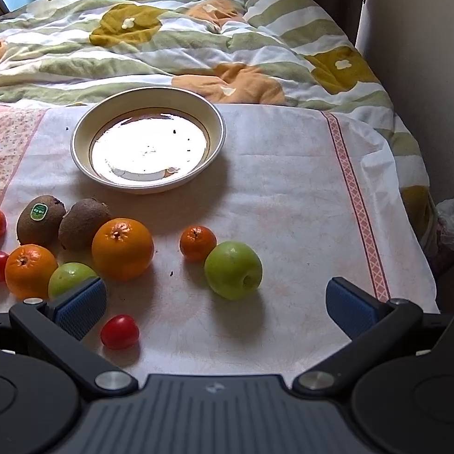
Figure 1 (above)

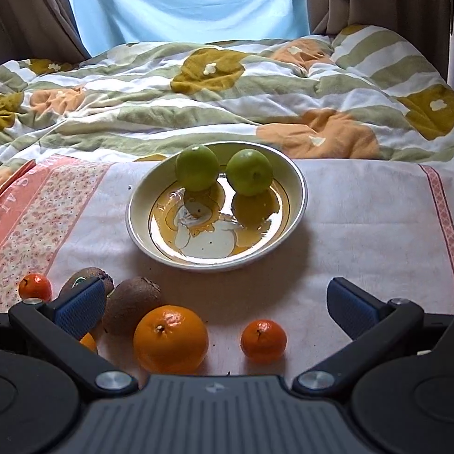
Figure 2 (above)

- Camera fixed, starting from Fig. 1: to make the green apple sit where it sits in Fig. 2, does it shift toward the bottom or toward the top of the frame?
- Toward the top
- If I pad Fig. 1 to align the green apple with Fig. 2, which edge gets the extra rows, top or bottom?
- Bottom
